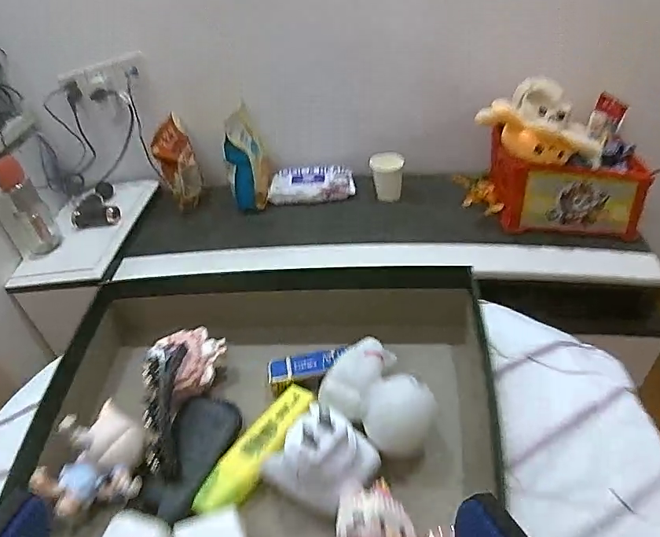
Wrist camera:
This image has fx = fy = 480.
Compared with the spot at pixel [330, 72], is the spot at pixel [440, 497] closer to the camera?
yes
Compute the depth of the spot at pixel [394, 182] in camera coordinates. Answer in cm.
105.9 cm
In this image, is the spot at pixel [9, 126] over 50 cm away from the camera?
yes
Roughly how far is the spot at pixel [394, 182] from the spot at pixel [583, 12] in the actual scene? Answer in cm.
62.1 cm
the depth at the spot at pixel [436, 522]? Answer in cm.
24.2 cm
